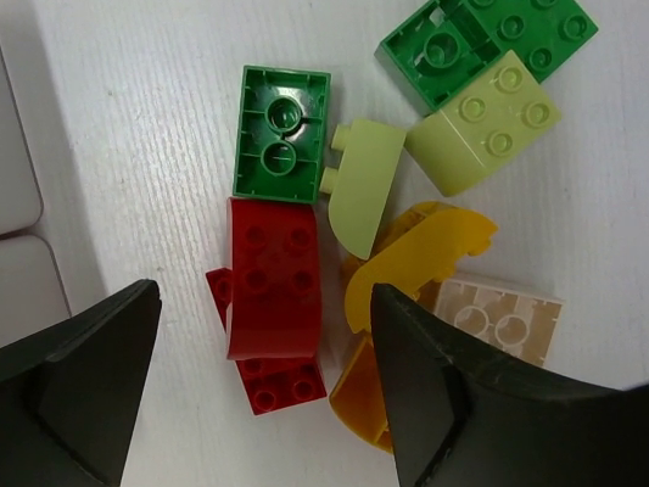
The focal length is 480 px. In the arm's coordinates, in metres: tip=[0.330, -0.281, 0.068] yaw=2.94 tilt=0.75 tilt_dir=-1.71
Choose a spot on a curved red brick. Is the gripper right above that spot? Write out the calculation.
Curved red brick: pixel (273, 274)
Going straight down, the gripper lands at: (266, 283)
Error right in the image: about 0.002 m
Error up in the image: about 0.002 m
Image right, in the arm's axes = (cos(yaw), sin(yaw)) = (cos(2.94), sin(2.94)) = (-0.980, 0.200)
Image up, in the arm's axes = (-sin(yaw), cos(yaw)) = (-0.200, -0.980)
Move = error right * image right + error up * image up = 0.002 * (-0.980, 0.200) + 0.002 * (-0.200, -0.980) = (-0.002, -0.002) m
New position = tip + move = (0.330, -0.281) + (-0.002, -0.002) = (0.328, -0.283) m
Length of the move = sqrt((-0.002)^2 + (-0.002)^2) = 0.003 m
Lined up (within 0.02 m)? 0.003 < 0.02, so yes
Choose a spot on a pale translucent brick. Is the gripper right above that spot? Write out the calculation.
Pale translucent brick: pixel (502, 323)
Going straight down, the gripper lands at: (266, 283)
Error right in the image: about 0.089 m
Error up in the image: about -0.020 m
Image right, in the arm's axes = (cos(yaw), sin(yaw)) = (cos(2.94), sin(2.94)) = (-0.980, 0.200)
Image up, in the arm's axes = (-sin(yaw), cos(yaw)) = (-0.200, -0.980)
Move = error right * image right + error up * image up = 0.089 * (-0.980, 0.200) + (-0.020) * (-0.200, -0.980) = (-0.083, 0.037) m
New position = tip + move = (0.330, -0.281) + (-0.083, 0.037) = (0.247, -0.244) m
Length of the move = sqrt((-0.083)^2 + 0.037^2) = 0.091 m
Lined up (within 0.02 m)? 0.091 >= 0.02, so no
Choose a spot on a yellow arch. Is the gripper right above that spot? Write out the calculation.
Yellow arch: pixel (423, 255)
Going straight down, the gripper lands at: (266, 283)
Error right in the image: about 0.054 m
Error up in the image: about 0.008 m
Image right, in the arm's axes = (cos(yaw), sin(yaw)) = (cos(2.94), sin(2.94)) = (-0.980, 0.200)
Image up, in the arm's axes = (-sin(yaw), cos(yaw)) = (-0.200, -0.980)
Move = error right * image right + error up * image up = 0.054 * (-0.980, 0.200) + 0.008 * (-0.200, -0.980) = (-0.055, 0.003) m
New position = tip + move = (0.330, -0.281) + (-0.055, 0.003) = (0.275, -0.278) m
Length of the move = sqrt((-0.055)^2 + 0.003^2) = 0.055 m
Lined up (within 0.02 m)? 0.055 >= 0.02, so no
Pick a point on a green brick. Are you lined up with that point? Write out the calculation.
Green brick: pixel (283, 132)
Going straight down, the gripper lands at: (266, 283)
Error right in the image: about 0.004 m
Error up in the image: about 0.053 m
Image right, in the arm's axes = (cos(yaw), sin(yaw)) = (cos(2.94), sin(2.94)) = (-0.980, 0.200)
Image up, in the arm's axes = (-sin(yaw), cos(yaw)) = (-0.200, -0.980)
Move = error right * image right + error up * image up = 0.004 * (-0.980, 0.200) + 0.053 * (-0.200, -0.980) = (-0.015, -0.051) m
New position = tip + move = (0.330, -0.281) + (-0.015, -0.051) = (0.315, -0.332) m
Length of the move = sqrt((-0.015)^2 + (-0.051)^2) = 0.053 m
Lined up (within 0.02 m)? 0.053 >= 0.02, so no
